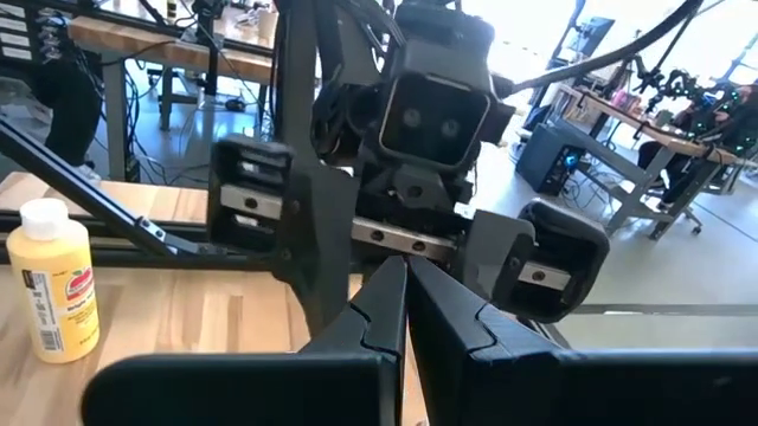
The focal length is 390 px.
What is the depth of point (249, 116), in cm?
293.5
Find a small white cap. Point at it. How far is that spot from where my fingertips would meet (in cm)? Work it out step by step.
Where the fingertips would meet: at (414, 274), depth ≈ 10.9 cm
Small white cap: at (43, 212), depth ≈ 29.1 cm
Forward = object depth - fingertip depth = 29.1 - 10.9 = 18.2 cm
Right of the fingertips ≈ -26.6 cm
Down from the fingertips ≈ -1.6 cm
Straight-line distance = sqrt(forward^2 + right^2 + down^2) = sqrt(18.2^2 + (-26.6)^2 + (-1.6)^2) = 32.3 cm
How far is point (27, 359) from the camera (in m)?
0.35
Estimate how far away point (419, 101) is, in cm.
16.7
